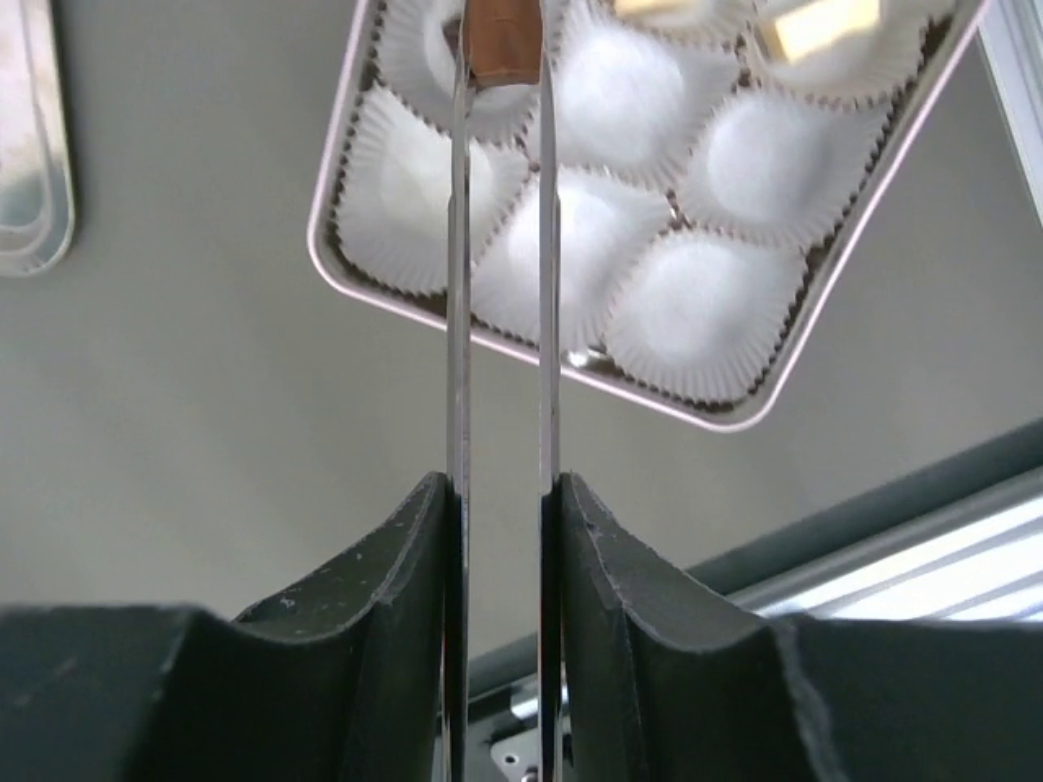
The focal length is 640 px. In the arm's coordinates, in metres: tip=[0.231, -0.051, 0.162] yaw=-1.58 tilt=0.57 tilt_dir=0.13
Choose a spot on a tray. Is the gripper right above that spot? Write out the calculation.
Tray: at (592, 367)
Going straight down, the gripper lands at: (532, 366)
Gap right in the image ~ 0.024 m
Gap up in the image ~ -0.002 m
Image right, in the arm's axes = (cos(yaw), sin(yaw)) = (cos(-1.58), sin(-1.58)) = (-0.009, -1.000)
Image up, in the arm's axes = (-sin(yaw), cos(yaw)) = (1.000, -0.009)
Move = gap right * image right + gap up * image up = 0.024 * (-0.009, -1.000) + (-0.002) * (1.000, -0.009) = (-0.002, -0.024) m
Target = tip + move = (0.231, -0.051) + (-0.002, -0.024) = (0.229, -0.075) m
Length of the move = sqrt((-0.002)**2 + (-0.024)**2) = 0.024 m
Lined up (within 0.02 m)? 0.024 >= 0.02, so no
